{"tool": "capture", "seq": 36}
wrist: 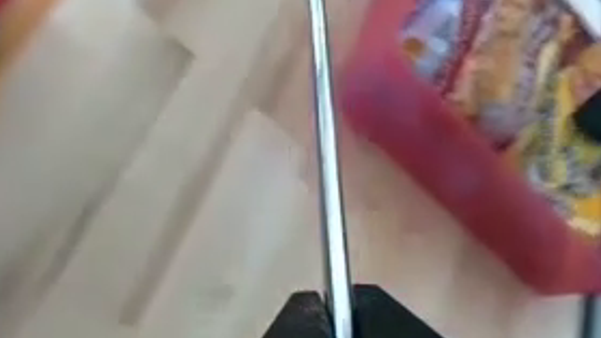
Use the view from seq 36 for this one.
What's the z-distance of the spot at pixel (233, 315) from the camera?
0.348 m
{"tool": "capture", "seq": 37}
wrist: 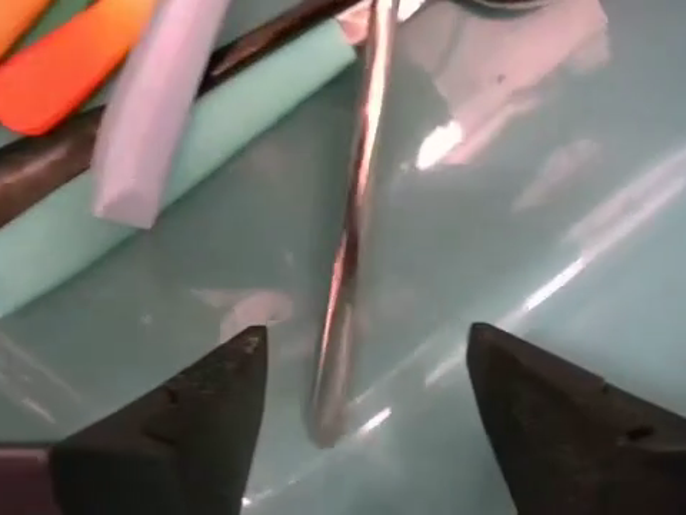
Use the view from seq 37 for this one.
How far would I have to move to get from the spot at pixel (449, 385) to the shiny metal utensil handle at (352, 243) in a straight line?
0.056 m
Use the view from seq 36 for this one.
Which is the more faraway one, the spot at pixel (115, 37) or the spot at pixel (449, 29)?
the spot at pixel (449, 29)
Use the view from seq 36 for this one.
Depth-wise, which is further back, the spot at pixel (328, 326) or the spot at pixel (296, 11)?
the spot at pixel (296, 11)
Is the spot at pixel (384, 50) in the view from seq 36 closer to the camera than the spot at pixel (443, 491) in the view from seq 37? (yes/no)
no
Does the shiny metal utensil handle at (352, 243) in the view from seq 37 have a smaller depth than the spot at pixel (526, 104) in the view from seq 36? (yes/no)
yes
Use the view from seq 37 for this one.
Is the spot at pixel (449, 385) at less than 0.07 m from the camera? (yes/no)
no
